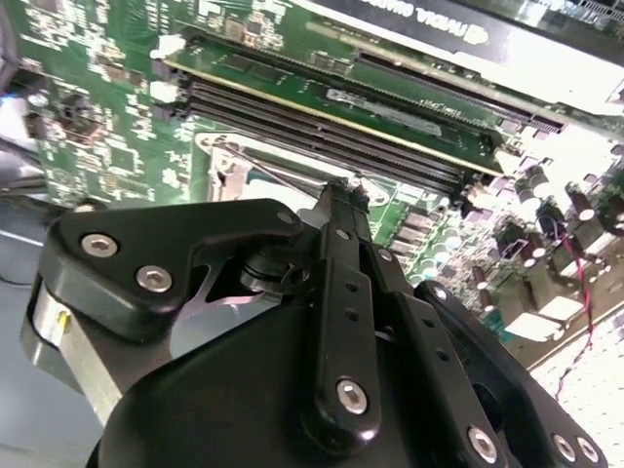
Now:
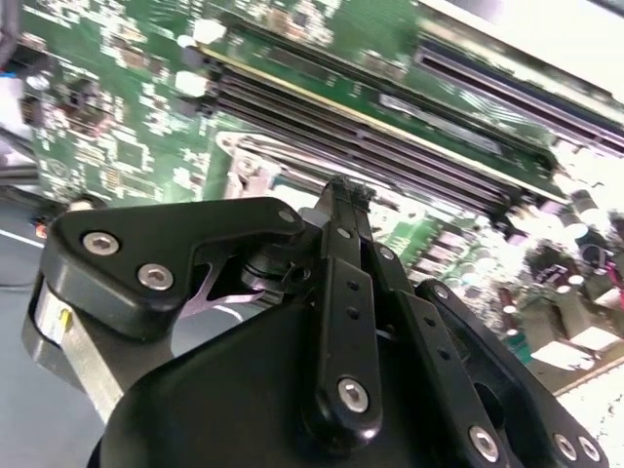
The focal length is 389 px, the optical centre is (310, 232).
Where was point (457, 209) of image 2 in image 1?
[419, 191]
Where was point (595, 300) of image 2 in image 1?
[561, 272]
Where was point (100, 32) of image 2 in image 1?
[86, 52]
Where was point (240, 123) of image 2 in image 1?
[213, 124]
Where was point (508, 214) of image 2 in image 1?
[464, 193]
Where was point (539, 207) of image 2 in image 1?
[488, 184]
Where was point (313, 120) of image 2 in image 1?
[276, 117]
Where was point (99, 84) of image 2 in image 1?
[90, 98]
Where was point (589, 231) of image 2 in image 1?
[545, 205]
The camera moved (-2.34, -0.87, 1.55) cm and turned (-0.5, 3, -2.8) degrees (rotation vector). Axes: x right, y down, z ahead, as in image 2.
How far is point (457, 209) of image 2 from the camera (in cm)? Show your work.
Match in image 1: (419, 191)
Lens distortion: small
Corrected for the turn = (419, 191) rotated by (0.5, -3, 2.8) degrees = (399, 193)
Disparity in x = 399 − 457 = -58 px
Pixels from centre = 399 − 310 = 89 px
Depth = (focal length × move right − pixels from centre × move ahead) ÷ disparity = (389 × (-2.34) − 89 × 1.55) ÷ (-58) = (-910.26 − 137.95) ÷ (-58) = -1048.21 ÷ (-58) = 18.1 cm
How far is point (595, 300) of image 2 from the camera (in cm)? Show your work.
Match in image 1: (561, 272)
Lens distortion: small
Corrected for the turn = (561, 272) rotated by (0.5, -3, 2.8) degrees = (531, 279)
Disparity in x = 531 − 595 = -64 px
Pixels from centre = 531 − 310 = 221 px
Depth = (focal length × move right − pixels from centre × move ahead) ÷ disparity = (389 × (-2.34) − 221 × 1.55) ÷ (-64) = (-910.26 − 342.55) ÷ (-64) = -1252.81 ÷ (-64) = 19.6 cm
